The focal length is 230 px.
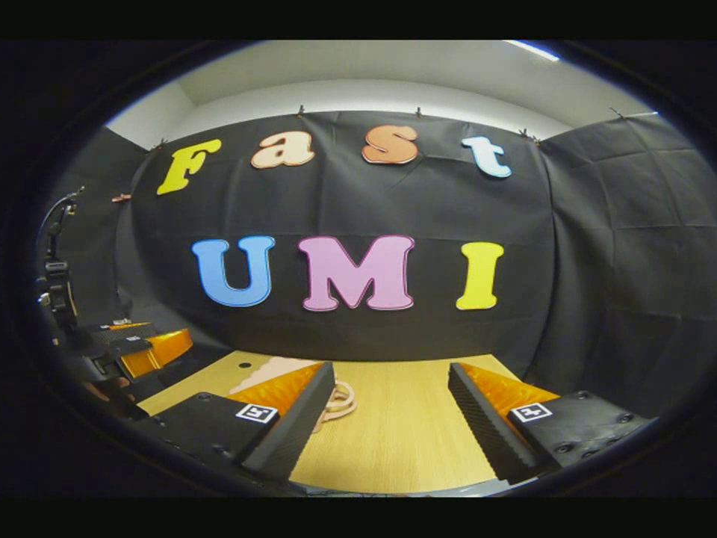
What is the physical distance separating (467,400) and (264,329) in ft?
2.618

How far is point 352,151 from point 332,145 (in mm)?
72

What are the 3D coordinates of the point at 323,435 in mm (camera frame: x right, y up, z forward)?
(-91, -396, 346)

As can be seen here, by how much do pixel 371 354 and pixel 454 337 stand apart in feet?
1.010

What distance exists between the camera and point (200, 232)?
2.113 feet

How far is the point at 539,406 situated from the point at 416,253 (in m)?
0.647

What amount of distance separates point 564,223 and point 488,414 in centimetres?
98.2

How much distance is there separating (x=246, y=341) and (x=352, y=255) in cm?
56.7

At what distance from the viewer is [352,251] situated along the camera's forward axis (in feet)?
2.236

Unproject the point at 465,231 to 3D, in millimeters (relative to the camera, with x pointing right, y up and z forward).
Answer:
(338, 144, 659)

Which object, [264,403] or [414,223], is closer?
[264,403]

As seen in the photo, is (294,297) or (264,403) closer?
(264,403)

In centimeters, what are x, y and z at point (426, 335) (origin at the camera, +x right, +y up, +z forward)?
(23.3, -26.1, 72.7)

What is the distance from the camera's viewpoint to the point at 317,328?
743mm

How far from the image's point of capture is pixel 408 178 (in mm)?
639

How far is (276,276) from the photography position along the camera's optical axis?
71.6 centimetres

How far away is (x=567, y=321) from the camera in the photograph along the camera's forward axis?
22.68 inches

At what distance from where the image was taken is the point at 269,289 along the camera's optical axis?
724 mm

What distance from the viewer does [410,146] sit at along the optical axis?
24.28 inches

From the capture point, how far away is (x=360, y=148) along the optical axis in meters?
0.623

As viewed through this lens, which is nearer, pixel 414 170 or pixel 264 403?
pixel 264 403
